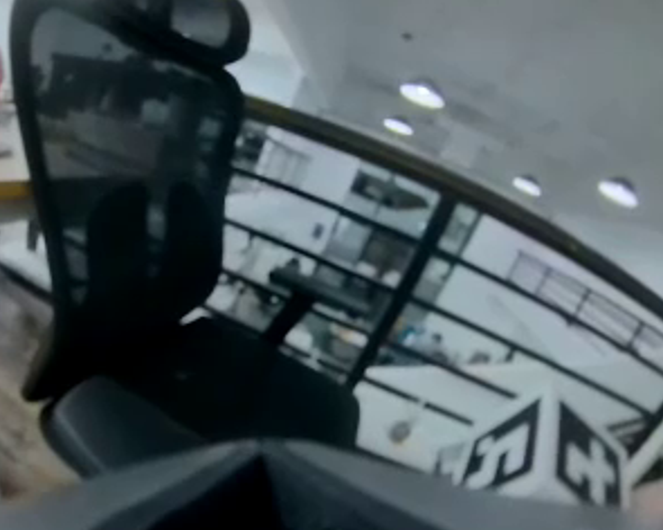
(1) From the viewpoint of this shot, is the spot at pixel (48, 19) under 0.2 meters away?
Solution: nope
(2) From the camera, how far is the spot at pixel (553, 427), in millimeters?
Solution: That's 122 millimeters.
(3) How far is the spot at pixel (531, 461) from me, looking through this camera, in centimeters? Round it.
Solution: About 12 centimeters from the camera.
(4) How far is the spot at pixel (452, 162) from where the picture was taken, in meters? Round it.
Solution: Maybe 6.11 meters.
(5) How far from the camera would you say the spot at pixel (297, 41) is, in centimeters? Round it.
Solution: It's 345 centimeters away.
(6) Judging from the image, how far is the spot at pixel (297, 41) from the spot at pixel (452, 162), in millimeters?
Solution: Around 3730 millimeters.
